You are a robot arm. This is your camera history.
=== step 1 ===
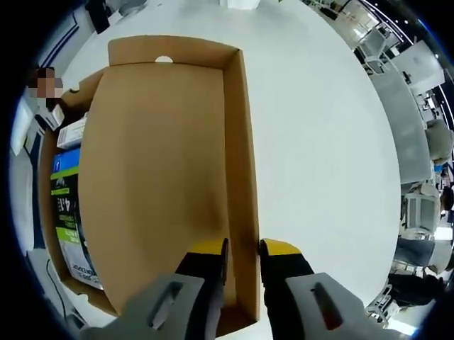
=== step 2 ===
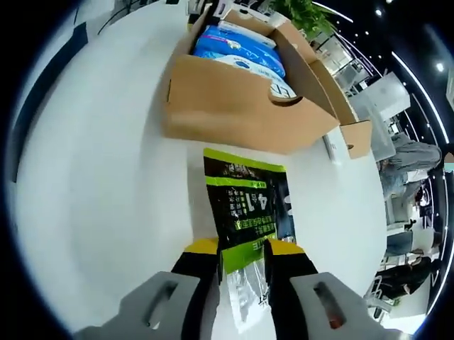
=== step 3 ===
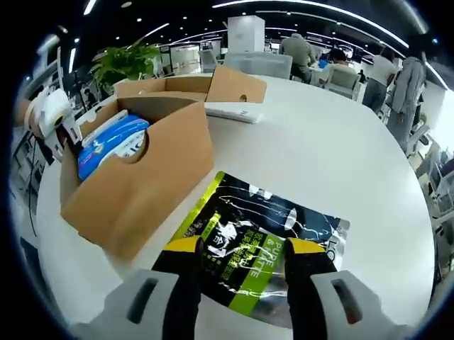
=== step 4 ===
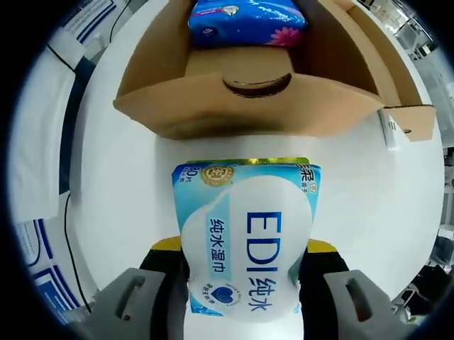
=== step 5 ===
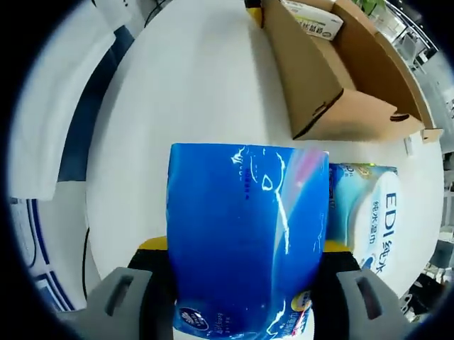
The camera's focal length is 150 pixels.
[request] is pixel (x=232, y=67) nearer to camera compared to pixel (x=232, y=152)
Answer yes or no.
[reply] no
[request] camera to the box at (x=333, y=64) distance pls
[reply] about 5.5 centimeters
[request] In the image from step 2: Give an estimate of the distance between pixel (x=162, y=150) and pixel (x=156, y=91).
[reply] about 8.2 centimeters
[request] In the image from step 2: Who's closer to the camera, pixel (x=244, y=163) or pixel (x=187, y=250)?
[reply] pixel (x=187, y=250)
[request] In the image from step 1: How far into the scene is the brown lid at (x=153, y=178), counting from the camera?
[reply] about 11.8 centimeters
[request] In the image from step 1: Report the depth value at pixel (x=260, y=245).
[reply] about 10.1 centimeters
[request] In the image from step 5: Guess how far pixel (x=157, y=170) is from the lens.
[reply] about 14.0 centimeters
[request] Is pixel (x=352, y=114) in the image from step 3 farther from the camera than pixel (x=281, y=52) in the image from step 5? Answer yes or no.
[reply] yes
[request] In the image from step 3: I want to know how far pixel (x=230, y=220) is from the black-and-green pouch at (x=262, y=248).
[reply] about 4.0 centimeters
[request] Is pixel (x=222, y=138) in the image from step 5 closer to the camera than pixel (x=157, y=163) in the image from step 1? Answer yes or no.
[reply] no
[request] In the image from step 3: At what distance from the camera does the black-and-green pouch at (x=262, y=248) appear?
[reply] about 11.7 centimeters
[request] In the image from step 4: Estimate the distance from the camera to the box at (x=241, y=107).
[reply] about 8.0 centimeters
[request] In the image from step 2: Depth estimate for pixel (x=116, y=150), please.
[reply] about 10.8 centimeters
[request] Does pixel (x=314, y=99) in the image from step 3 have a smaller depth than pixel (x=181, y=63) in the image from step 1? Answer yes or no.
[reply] no
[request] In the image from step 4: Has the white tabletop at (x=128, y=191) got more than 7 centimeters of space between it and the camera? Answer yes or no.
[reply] yes
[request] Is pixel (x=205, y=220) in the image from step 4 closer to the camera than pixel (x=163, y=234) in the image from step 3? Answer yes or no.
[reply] yes
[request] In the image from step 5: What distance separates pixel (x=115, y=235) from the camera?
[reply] about 13.1 centimeters
